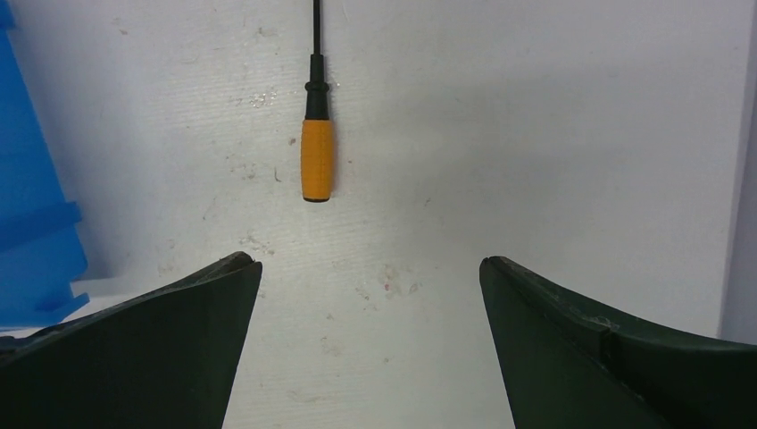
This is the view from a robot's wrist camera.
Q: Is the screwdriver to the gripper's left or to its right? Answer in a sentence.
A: To bring the tool in line with the screwdriver, nudge it left.
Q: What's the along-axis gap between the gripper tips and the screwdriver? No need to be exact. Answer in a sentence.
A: The gripper's remaining advance to be level with the screwdriver is 5 inches.
